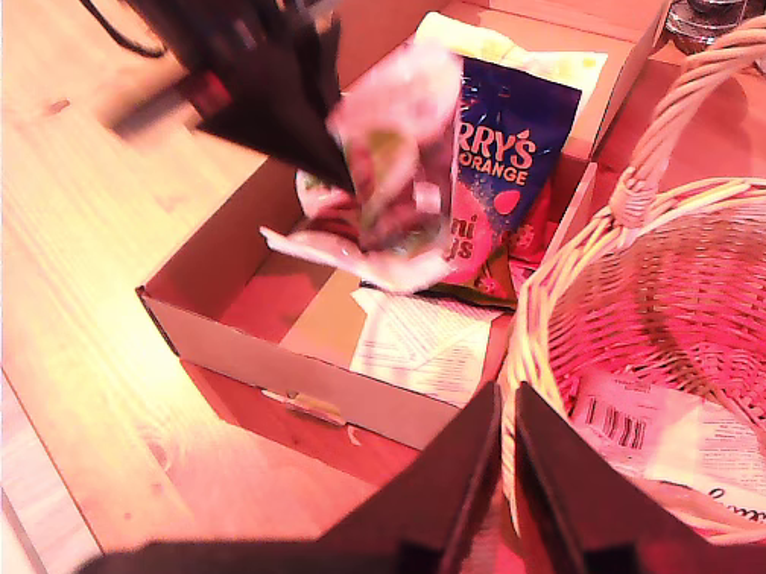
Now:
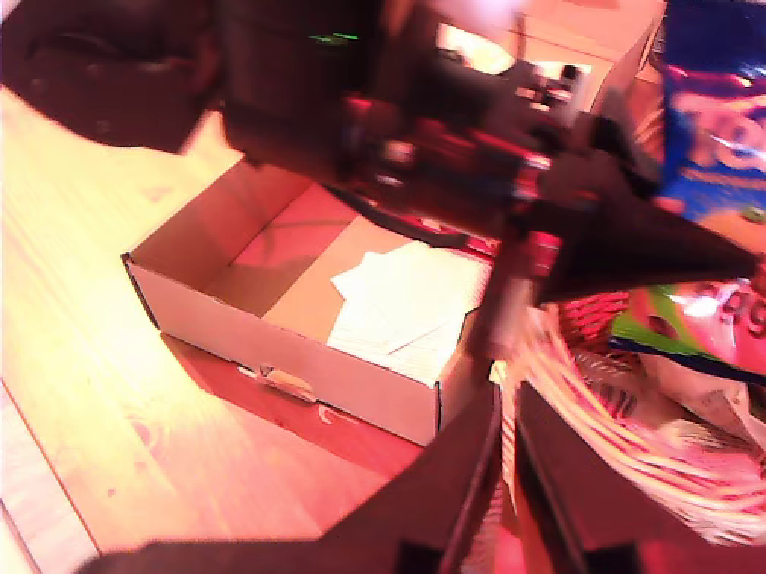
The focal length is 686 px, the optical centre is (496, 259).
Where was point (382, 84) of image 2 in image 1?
moved
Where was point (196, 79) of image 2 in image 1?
moved
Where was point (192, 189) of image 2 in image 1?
[205, 196]
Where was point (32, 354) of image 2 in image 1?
[49, 373]
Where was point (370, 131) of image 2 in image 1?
moved
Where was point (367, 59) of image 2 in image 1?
moved
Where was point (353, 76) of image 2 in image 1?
moved
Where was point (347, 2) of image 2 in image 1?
moved
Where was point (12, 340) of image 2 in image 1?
[29, 359]
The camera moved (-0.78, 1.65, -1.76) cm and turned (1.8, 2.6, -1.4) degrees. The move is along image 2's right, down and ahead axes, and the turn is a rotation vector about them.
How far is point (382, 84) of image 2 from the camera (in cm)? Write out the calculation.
Match in image 1: it moved, so can't triangulate
Estimated depth ≈ 22.3 cm
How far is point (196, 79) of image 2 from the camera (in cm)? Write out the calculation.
Match in image 1: it moved, so can't triangulate
Estimated depth ≈ 22.4 cm
